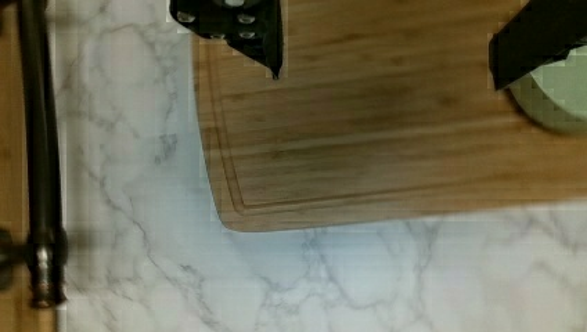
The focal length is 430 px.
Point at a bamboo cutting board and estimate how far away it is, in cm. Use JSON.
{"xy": [386, 139], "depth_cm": 38.1}
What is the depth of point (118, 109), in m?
0.419
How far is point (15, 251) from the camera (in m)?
0.305
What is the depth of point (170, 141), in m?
0.409
